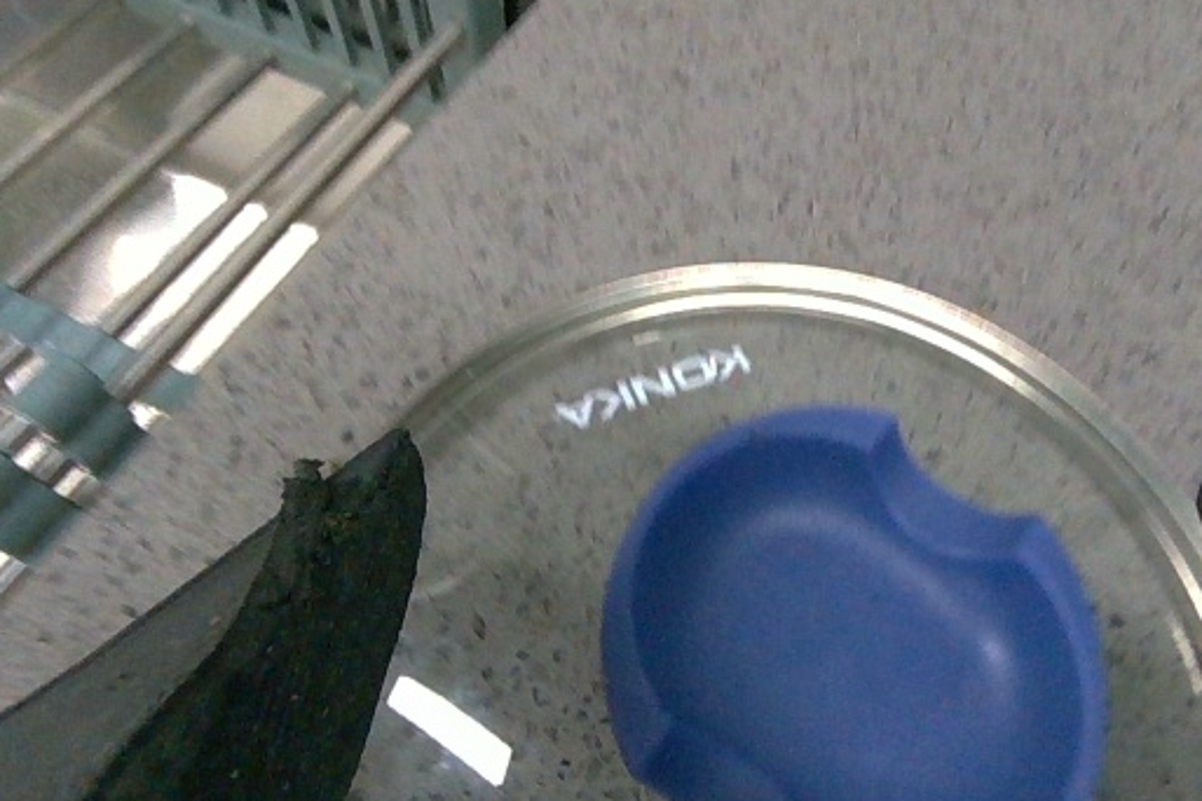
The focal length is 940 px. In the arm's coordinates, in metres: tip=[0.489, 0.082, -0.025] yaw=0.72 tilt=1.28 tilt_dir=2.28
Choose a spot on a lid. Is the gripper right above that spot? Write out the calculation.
Lid: pixel (554, 434)
Where the gripper would land: (789, 546)
Error right in the image ≈ -0.036 m
Error up in the image ≈ 0.045 m
Image right, in the arm's axes = (cos(yaw), sin(yaw)) = (cos(0.72), sin(0.72)) = (0.752, 0.659)
Image up, in the arm's axes = (-sin(yaw), cos(yaw)) = (-0.659, 0.752)
Move = error right × image right + error up × image up = -0.036 × (0.752, 0.659) + 0.045 × (-0.659, 0.752) = (-0.057, 0.010) m
New position = tip + move = (0.489, 0.082) + (-0.057, 0.010) = (0.432, 0.092) m
Length of the move = √((-0.057)² + 0.010²) = 0.058 m
Lined up (within 0.02 m)? 0.058 ≥ 0.02, so no
